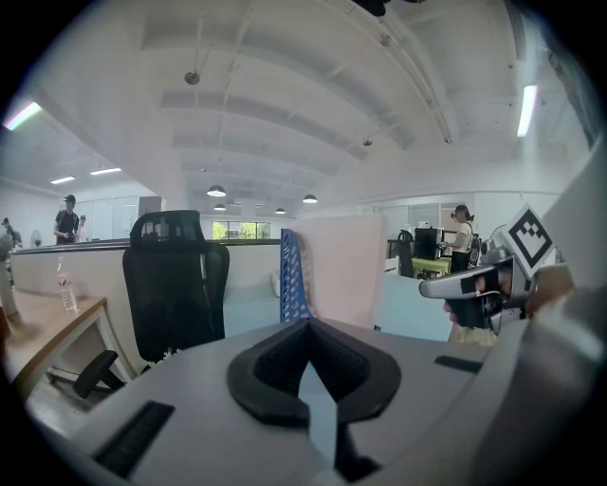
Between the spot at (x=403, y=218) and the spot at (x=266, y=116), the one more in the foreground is the spot at (x=266, y=116).
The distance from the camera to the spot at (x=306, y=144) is 10.8 feet.
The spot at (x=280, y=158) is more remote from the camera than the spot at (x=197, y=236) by 10.4 feet.
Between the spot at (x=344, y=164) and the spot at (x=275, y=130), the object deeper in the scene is the spot at (x=344, y=164).
